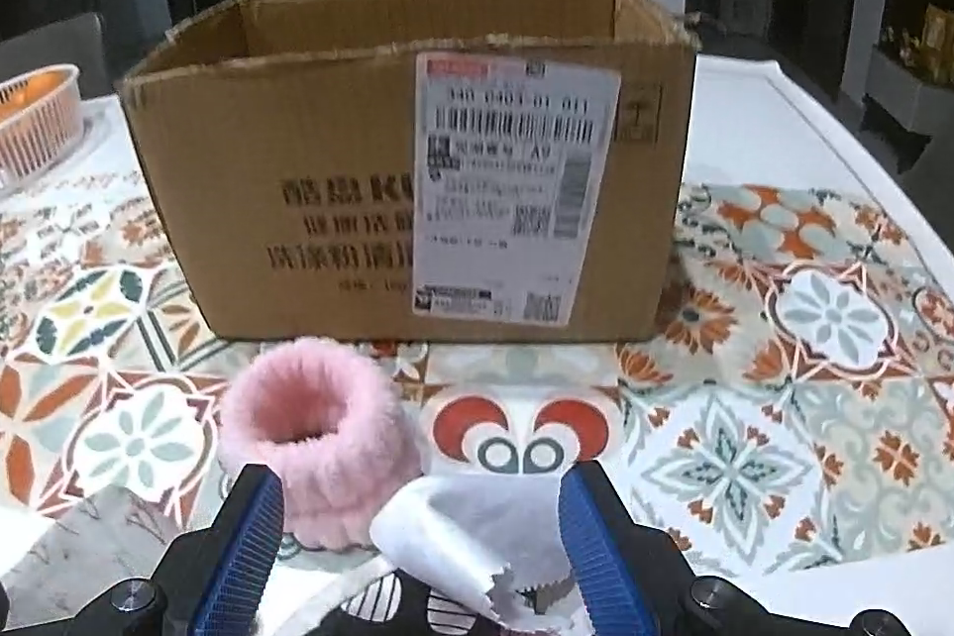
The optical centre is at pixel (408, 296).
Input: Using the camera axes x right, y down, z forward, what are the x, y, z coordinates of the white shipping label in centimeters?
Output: (3.4, -6.5, 21.9)
